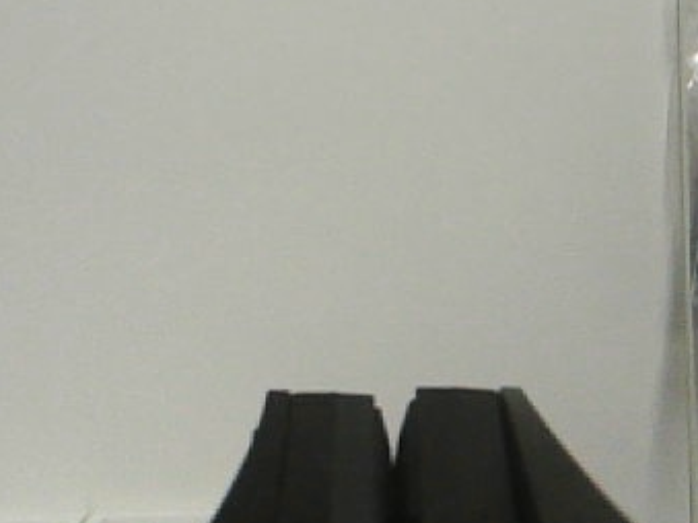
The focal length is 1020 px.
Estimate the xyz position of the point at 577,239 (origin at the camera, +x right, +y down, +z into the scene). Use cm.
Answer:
(17.4, -1.6, 77.1)

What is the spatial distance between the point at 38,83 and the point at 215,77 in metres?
0.134

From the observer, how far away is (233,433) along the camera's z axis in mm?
807

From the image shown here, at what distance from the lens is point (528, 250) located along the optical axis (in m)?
0.774

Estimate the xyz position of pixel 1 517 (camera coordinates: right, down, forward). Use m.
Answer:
(-0.269, 0.198, 0.825)

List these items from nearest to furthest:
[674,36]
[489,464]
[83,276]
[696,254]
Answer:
1. [489,464]
2. [696,254]
3. [674,36]
4. [83,276]

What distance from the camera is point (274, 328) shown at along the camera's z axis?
79.4cm

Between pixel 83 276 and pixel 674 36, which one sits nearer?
pixel 674 36

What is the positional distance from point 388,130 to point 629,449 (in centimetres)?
30.6

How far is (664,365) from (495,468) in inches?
28.30

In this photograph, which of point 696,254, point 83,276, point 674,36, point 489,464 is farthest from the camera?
point 83,276

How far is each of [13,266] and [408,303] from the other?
30.5 centimetres

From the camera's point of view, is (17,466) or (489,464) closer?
(489,464)

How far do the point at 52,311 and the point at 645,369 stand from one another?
457 mm

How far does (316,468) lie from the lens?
9.7 centimetres

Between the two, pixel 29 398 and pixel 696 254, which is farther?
pixel 29 398

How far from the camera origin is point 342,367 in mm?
794

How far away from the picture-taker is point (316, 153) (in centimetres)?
77.3

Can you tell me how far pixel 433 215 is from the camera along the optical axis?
0.775 meters

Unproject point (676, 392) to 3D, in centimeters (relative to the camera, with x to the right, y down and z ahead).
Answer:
(25.0, 10.0, 78.1)

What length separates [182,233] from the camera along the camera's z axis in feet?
2.585

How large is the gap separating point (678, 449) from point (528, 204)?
220mm

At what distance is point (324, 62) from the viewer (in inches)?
30.08
